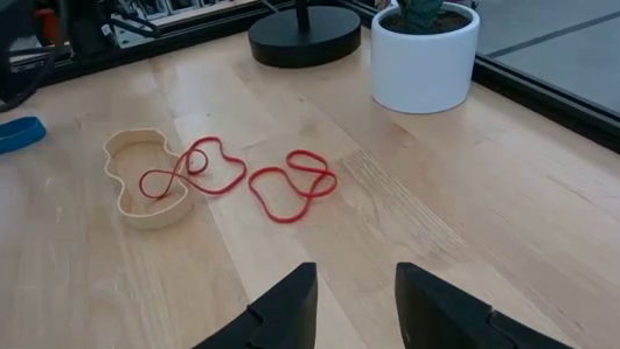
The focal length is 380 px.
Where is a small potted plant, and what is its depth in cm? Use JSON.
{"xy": [424, 29], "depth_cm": 34.1}
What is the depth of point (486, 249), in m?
0.24
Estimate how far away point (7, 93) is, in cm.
40.7
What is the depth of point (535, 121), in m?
0.34
